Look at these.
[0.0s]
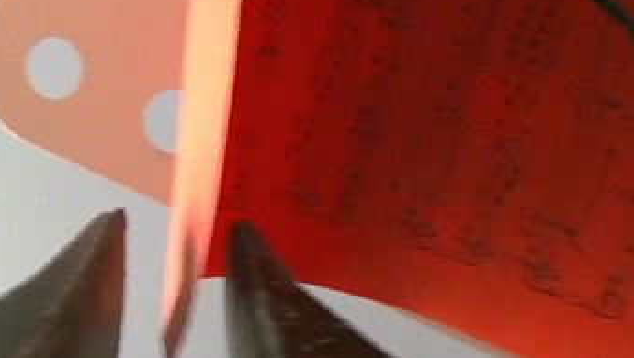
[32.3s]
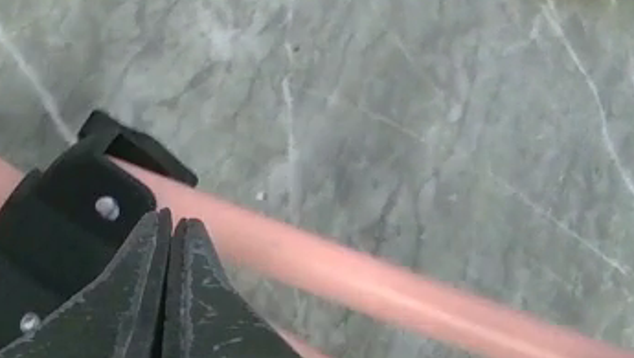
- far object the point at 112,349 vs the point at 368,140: The point at 368,140.
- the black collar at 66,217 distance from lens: 18.1 centimeters.
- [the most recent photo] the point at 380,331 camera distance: 30.9 centimeters.
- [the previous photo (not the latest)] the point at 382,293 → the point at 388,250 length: 1.3 centimeters.
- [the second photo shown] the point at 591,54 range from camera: 39.5 centimeters.
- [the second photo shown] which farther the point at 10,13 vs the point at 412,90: The point at 412,90.
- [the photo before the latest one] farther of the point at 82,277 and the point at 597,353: The point at 597,353.
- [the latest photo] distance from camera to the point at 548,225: 36.3 centimeters.
